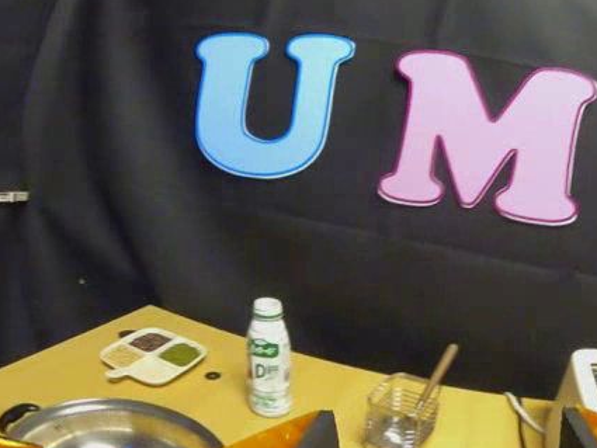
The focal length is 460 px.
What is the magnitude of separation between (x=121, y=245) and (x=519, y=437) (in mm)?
929

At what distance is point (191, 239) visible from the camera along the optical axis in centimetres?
99.3

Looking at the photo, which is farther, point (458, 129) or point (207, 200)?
point (207, 200)

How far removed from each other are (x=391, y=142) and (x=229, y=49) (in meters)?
0.42

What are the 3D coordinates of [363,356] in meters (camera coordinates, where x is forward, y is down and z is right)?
(0.936, 0.323, 0.126)

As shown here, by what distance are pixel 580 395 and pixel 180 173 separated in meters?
0.88

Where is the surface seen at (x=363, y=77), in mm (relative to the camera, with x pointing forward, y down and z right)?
(852, -328, 115)

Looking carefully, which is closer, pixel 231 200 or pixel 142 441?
pixel 142 441

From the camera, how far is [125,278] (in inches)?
40.59

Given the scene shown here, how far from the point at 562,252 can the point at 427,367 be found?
39.3 cm

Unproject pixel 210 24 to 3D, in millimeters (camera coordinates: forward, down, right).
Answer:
(899, -479, -227)

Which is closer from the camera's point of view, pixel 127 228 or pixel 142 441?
pixel 142 441

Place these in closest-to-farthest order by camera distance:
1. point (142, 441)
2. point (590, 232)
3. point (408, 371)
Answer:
point (142, 441) → point (590, 232) → point (408, 371)

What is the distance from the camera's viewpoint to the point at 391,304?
896 millimetres

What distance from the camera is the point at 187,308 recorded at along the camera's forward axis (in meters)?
1.02

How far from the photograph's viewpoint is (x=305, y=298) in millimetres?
960

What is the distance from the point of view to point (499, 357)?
2.698ft

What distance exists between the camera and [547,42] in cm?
71.3

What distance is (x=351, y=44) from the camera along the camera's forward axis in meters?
0.85

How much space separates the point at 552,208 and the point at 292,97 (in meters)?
0.57

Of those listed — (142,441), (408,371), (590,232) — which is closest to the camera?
(142,441)

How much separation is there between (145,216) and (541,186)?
83.1 centimetres

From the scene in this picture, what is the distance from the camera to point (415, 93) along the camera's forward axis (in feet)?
2.69
